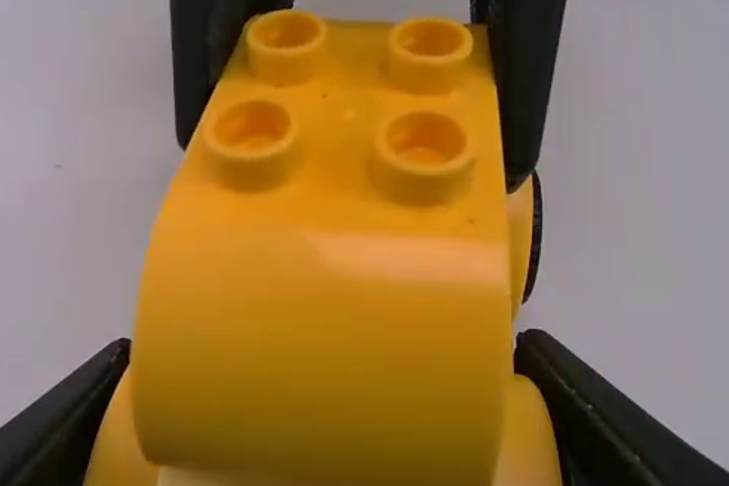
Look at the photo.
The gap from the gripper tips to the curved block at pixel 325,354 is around 43 millimeters.
